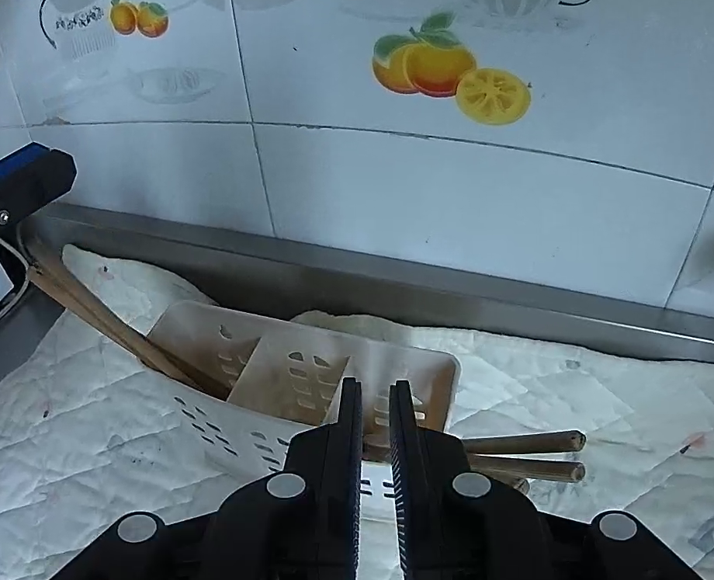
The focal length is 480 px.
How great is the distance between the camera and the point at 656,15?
0.633 feet

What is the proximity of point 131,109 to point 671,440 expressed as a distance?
564 mm

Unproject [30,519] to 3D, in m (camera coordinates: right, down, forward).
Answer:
(-0.302, 0.214, 0.328)

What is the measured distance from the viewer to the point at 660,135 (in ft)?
0.78

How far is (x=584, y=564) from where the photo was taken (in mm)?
63

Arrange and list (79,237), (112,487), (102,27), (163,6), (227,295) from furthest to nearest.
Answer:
(79,237) > (227,295) > (112,487) > (102,27) > (163,6)

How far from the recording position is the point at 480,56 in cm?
25.3

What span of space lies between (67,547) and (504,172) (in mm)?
458

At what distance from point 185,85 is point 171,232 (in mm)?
155

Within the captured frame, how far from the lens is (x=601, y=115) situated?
24.7 cm

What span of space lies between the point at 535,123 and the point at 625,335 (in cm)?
17.3

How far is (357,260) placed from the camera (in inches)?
15.32

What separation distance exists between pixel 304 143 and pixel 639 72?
236mm

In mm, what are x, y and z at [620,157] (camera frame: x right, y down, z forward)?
(166, -83, 260)

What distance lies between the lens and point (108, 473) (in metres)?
0.37

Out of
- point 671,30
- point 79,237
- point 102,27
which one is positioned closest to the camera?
point 671,30

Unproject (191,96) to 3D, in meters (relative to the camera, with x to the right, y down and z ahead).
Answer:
(-0.133, -0.153, 0.343)

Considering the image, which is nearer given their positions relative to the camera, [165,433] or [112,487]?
[112,487]

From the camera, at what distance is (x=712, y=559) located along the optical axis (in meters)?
0.26

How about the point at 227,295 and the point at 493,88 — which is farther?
the point at 227,295

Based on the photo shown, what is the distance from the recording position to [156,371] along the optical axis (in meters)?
0.28

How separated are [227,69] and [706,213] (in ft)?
1.17

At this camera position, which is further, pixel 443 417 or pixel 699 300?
pixel 699 300
